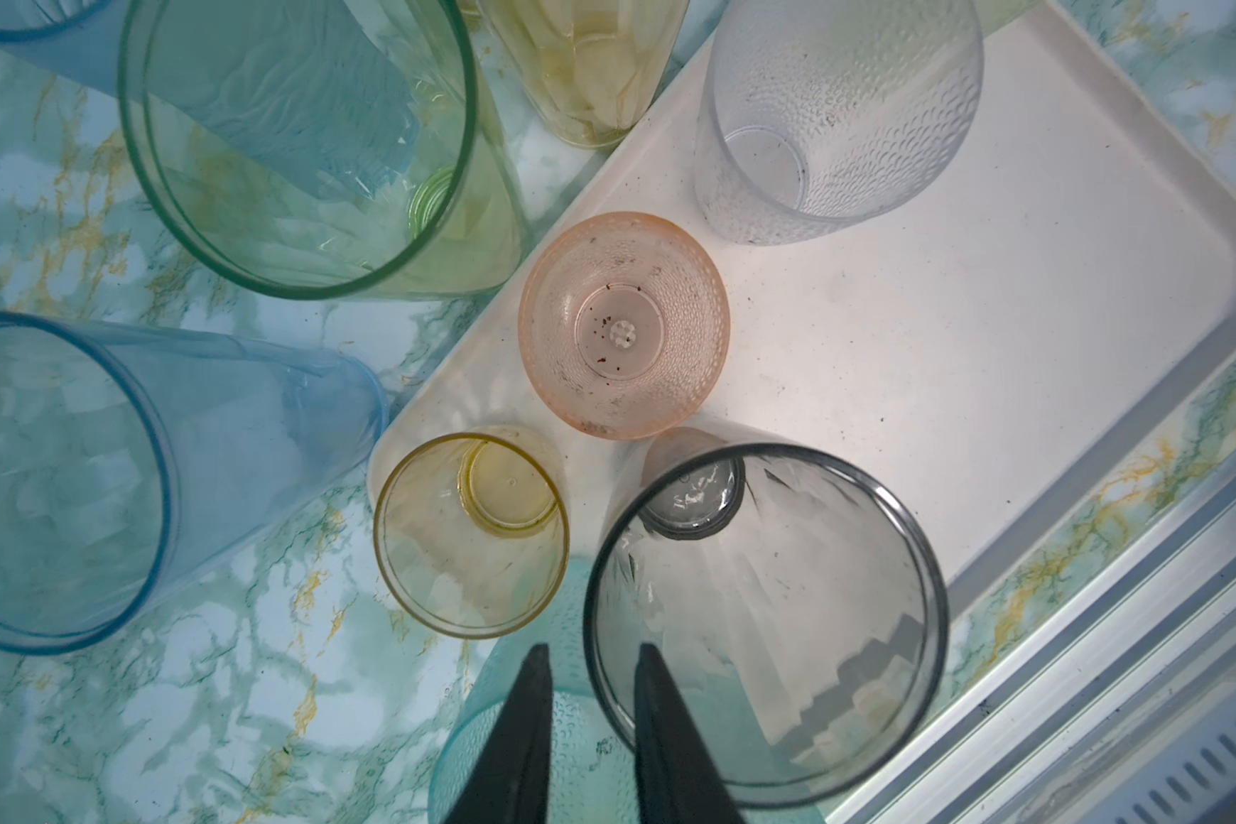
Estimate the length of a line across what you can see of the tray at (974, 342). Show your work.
True size ≈ 27.0 cm
Edges: (618, 147), (1010, 565)
Apparent size = √((1010 − 618)² + (565 − 147)²) = 573 px
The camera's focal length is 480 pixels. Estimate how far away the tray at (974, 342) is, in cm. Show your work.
Distance from the camera = focal length × true size ÷ apparent size = 480 × 27.0 ÷ 573 = 22.6 cm
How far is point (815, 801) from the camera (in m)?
0.11
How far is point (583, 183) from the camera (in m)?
0.24
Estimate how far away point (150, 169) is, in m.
0.11
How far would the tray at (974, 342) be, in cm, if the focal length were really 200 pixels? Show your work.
Distance from the camera = focal length × true size ÷ apparent size = 200 × 27.0 ÷ 573 = 9.4 cm
